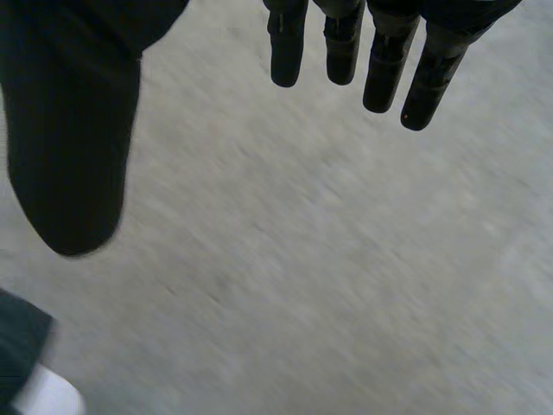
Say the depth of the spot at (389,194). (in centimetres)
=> Roughly 64.3 centimetres from the viewpoint.
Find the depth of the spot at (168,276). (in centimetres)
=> Roughly 56.2 centimetres from the viewpoint.
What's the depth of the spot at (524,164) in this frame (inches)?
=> Maybe 27.9 inches.
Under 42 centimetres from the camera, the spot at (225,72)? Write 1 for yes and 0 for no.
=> 0
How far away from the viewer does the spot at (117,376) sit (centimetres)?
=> That's 55.9 centimetres.
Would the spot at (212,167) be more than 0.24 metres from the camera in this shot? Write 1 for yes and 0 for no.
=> 1
